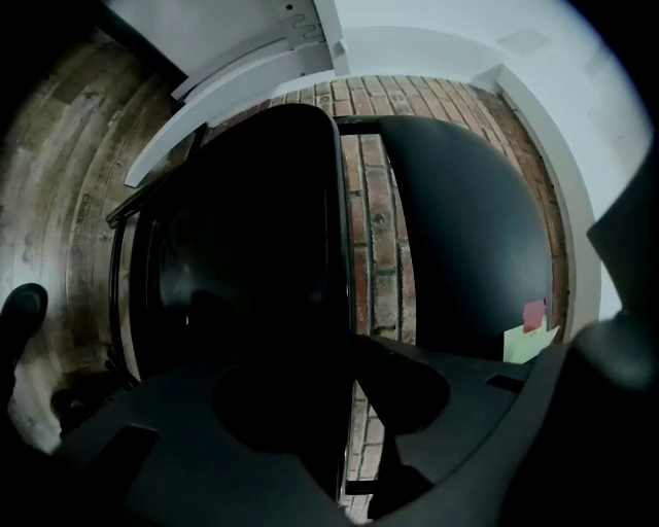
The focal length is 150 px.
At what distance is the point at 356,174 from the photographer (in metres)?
0.334

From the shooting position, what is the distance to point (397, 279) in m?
0.300

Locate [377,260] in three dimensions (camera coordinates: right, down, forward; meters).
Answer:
(0.101, -0.001, 0.311)

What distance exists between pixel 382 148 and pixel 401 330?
42.6 centimetres

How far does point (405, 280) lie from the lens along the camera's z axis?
11.68 inches

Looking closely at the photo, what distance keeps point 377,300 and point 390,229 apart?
150 millimetres

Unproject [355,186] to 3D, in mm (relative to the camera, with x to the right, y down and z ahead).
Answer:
(63, -170, 332)

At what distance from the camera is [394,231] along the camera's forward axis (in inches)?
12.14

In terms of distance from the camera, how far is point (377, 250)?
0.313m

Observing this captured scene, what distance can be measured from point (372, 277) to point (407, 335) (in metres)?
0.144

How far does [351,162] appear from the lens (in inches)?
13.35

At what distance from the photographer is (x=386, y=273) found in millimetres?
305

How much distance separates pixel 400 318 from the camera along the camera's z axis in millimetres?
292

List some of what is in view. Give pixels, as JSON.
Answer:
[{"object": "seat", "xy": [247, 297]}, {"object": "backrest", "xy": [462, 247]}]

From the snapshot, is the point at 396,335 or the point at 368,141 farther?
the point at 368,141

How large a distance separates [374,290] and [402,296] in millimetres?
59
